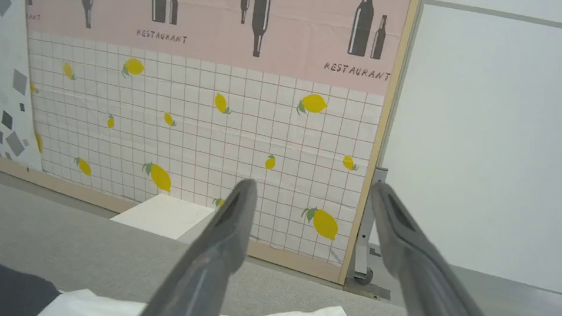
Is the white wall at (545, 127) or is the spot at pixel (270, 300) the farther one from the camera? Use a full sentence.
Ranking the white wall at (545, 127) and the spot at pixel (270, 300) by depth, the farther comes out as the white wall at (545, 127).
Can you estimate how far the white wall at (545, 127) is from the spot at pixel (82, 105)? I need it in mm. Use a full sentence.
distance from the spot at pixel (82, 105) to the white wall at (545, 127) is roughly 1590 mm
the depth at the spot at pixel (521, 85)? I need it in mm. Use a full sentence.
The distance from the camera to the spot at pixel (521, 85) is 832 mm.
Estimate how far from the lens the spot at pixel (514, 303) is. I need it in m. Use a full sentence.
The spot at pixel (514, 303) appears at a camera distance of 1.000 m.
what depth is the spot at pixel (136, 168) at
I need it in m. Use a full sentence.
From where the picture was taken, the spot at pixel (136, 168) is about 1.110 m away.
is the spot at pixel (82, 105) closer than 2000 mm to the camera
yes
